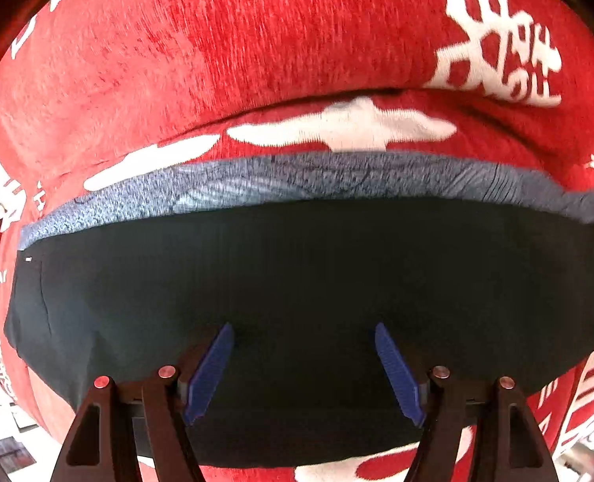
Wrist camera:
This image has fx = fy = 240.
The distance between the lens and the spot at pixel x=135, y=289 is 12.3 cm.
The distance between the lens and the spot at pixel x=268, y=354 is 10.8 cm.
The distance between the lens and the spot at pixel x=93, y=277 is 12.7 cm.
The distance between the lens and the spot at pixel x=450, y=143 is 13.3 cm.
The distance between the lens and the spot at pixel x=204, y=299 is 11.9 cm.
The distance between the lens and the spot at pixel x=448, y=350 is 10.3 cm.
